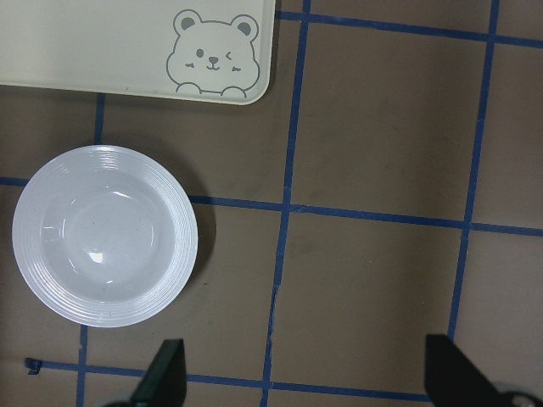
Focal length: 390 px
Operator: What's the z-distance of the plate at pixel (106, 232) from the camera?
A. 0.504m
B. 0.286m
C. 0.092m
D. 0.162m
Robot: A. 0.504m
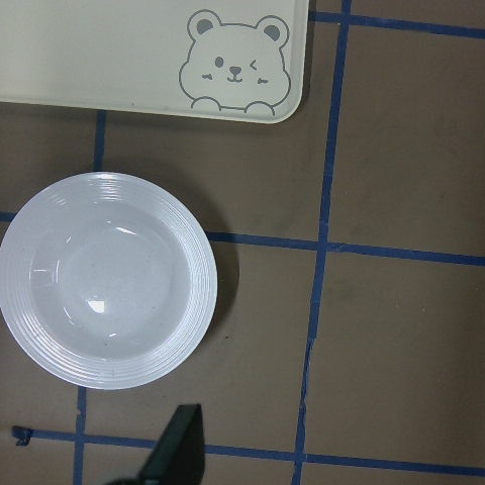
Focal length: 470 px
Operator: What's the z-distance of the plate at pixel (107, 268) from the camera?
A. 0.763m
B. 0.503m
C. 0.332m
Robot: B. 0.503m
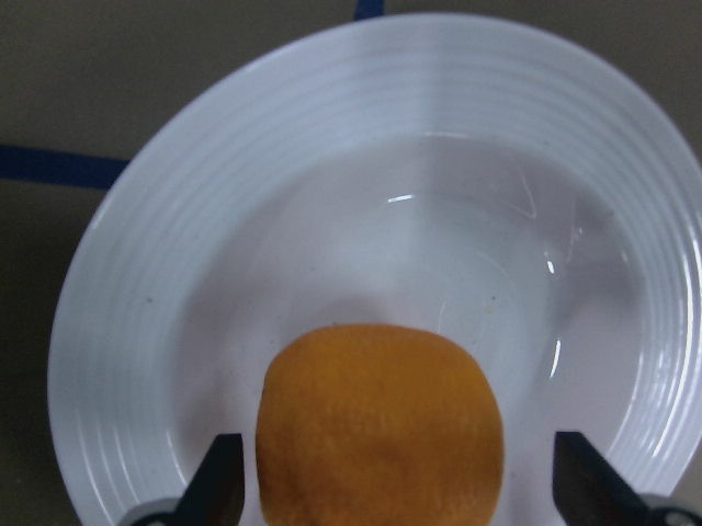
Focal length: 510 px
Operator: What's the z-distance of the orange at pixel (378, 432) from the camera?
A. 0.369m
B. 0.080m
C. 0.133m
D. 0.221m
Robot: C. 0.133m
